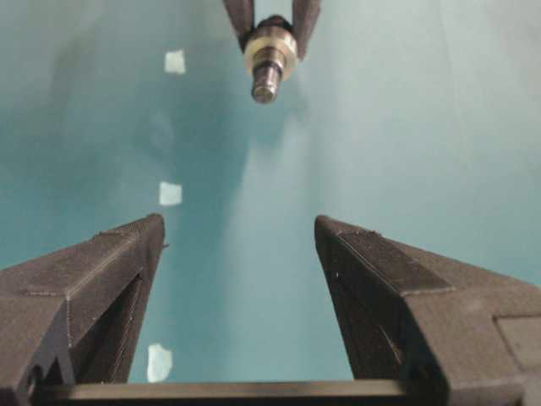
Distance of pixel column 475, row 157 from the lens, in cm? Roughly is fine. roughly 31 cm
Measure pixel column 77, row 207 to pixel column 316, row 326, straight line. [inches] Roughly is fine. roughly 5 in
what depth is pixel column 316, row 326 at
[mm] roughly 262 mm
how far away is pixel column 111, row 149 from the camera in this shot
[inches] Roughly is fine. roughly 11 in
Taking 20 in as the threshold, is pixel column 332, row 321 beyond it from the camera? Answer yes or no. no
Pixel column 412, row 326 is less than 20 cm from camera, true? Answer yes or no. yes
